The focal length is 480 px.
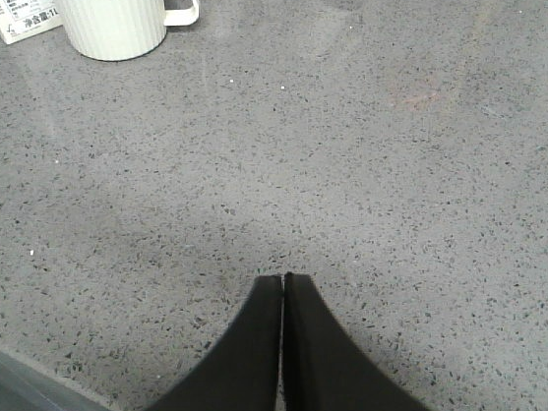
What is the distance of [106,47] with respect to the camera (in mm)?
363

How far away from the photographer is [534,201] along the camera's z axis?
0.30 meters

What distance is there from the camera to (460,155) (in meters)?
0.32

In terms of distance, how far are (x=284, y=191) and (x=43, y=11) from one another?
0.25 meters

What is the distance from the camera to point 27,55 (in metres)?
0.37

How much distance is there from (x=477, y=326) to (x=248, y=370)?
20.6 cm

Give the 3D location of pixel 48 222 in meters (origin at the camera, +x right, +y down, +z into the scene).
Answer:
(-0.130, 0.010, 0.283)

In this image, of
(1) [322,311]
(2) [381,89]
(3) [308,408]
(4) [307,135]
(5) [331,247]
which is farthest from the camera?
(2) [381,89]

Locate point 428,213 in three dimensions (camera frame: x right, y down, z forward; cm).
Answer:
(9.3, 0.5, 29.0)

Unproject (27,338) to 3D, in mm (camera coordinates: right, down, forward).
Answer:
(-121, 65, 242)

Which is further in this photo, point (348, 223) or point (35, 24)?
point (35, 24)

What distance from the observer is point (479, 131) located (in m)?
0.33

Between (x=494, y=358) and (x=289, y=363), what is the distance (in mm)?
180

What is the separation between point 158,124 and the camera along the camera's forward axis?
1.093 ft

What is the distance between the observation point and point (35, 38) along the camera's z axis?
38.5cm

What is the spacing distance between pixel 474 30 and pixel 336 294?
276 mm

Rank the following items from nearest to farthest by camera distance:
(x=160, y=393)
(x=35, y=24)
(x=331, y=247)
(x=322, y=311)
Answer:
1. (x=322, y=311)
2. (x=160, y=393)
3. (x=331, y=247)
4. (x=35, y=24)

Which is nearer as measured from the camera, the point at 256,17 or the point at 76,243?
the point at 76,243

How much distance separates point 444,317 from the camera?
250mm

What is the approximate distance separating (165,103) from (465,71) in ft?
0.75

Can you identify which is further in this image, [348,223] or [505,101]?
[505,101]

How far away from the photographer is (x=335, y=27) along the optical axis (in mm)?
403

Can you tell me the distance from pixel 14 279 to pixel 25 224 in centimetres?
3.6
